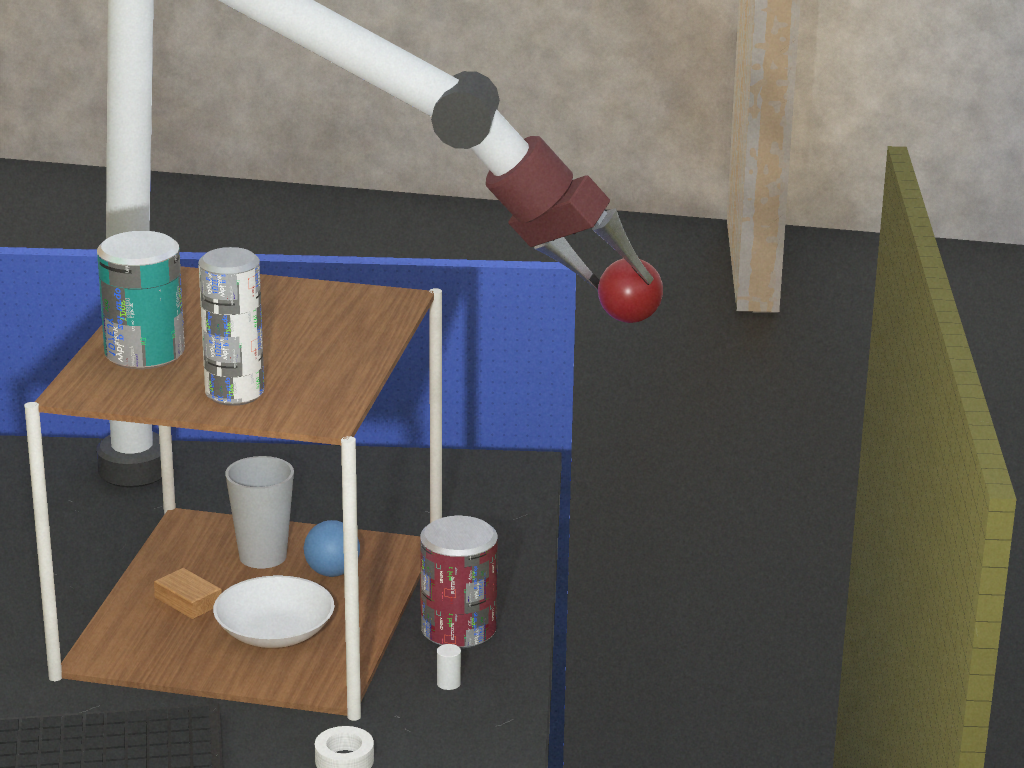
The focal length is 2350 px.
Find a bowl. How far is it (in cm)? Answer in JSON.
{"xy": [273, 610], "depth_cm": 231.1}
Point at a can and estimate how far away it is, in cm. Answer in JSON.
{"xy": [231, 325], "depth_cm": 205.7}
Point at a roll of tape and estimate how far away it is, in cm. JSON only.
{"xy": [344, 742], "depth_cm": 211.7}
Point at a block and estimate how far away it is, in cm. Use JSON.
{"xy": [186, 592], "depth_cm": 230.9}
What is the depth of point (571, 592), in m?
3.649
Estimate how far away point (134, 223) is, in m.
2.431
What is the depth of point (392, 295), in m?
2.315
